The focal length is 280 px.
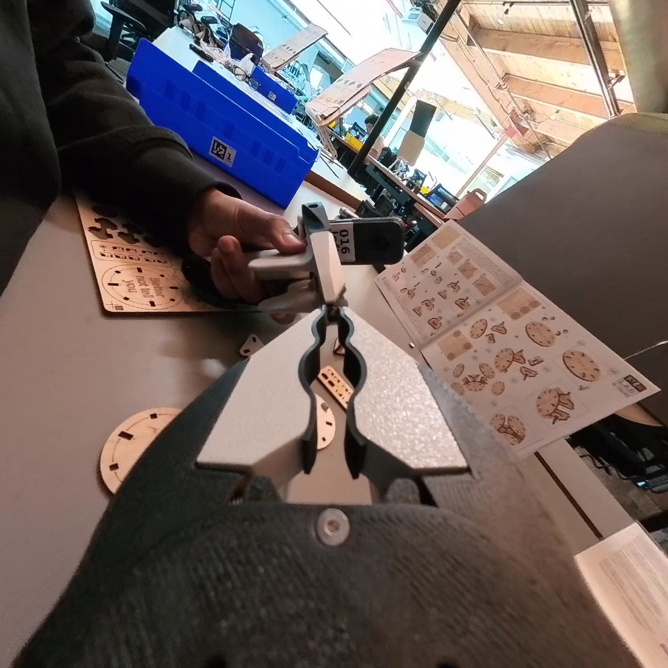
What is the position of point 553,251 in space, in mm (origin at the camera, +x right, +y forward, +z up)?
(314, 401, 119)

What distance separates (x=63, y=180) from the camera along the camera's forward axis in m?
0.254

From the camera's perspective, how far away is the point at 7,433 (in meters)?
0.126

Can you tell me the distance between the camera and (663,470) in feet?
5.015

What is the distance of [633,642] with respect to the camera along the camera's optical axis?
0.249 m

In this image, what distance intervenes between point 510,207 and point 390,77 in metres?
6.152

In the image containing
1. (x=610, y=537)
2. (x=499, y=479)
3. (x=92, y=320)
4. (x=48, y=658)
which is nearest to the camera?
(x=48, y=658)

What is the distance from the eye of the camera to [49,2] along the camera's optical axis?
0.714 ft

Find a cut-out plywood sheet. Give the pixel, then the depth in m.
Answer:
[137, 275], 0.226 m

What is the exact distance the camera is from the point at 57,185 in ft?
0.679

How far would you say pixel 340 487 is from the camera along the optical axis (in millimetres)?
198

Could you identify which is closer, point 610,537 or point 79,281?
point 79,281

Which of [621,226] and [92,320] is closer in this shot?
[92,320]

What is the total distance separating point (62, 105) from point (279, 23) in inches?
243.03

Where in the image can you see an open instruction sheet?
(506, 343)

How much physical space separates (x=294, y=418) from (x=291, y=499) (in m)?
0.128

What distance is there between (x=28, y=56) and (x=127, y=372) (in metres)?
0.201

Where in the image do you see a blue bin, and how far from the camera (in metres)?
(216,119), 0.443 metres

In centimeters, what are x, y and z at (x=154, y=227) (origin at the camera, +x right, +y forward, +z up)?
(-16.8, 26.3, 10.0)

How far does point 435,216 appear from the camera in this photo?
235.7 centimetres
